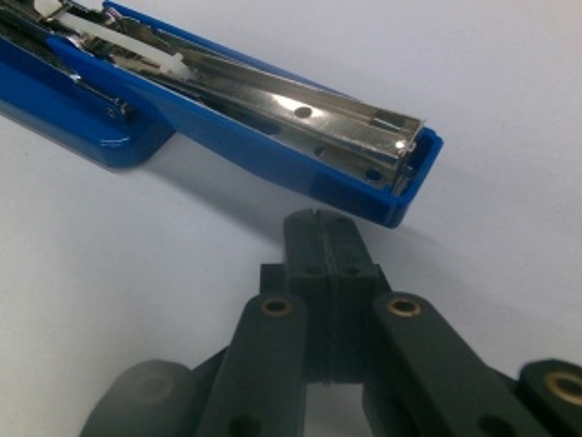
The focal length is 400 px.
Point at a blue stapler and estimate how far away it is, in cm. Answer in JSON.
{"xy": [102, 77], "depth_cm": 11.7}
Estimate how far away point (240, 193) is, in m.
0.127
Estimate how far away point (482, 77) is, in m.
0.157
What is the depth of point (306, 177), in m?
0.096
